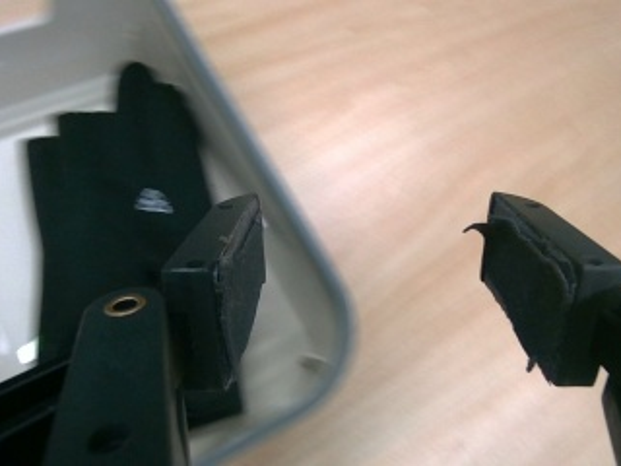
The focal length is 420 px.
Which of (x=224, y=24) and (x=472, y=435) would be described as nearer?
(x=472, y=435)

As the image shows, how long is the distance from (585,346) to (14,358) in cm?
26.5

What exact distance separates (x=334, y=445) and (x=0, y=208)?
9.40 inches

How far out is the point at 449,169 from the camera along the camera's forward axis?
301mm

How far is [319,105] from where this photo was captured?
31.5 centimetres

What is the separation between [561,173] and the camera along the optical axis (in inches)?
12.09

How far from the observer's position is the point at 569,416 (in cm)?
24.0

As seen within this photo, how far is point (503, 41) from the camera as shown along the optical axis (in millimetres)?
357

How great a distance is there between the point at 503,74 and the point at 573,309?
329mm

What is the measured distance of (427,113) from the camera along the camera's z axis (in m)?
0.320

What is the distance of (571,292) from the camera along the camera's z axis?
71 millimetres

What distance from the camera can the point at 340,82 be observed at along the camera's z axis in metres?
0.325

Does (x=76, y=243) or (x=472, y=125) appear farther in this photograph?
(x=472, y=125)

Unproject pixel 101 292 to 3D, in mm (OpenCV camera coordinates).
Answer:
(-112, 32, 237)

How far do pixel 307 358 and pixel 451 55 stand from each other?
0.272 metres

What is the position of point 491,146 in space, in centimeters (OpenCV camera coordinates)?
(13.9, -6.6, 31.2)

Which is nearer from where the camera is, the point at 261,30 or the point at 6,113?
the point at 6,113

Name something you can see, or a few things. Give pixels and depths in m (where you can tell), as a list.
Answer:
- grey bin (319, 282)
- black glove (121, 195): 0.257 m
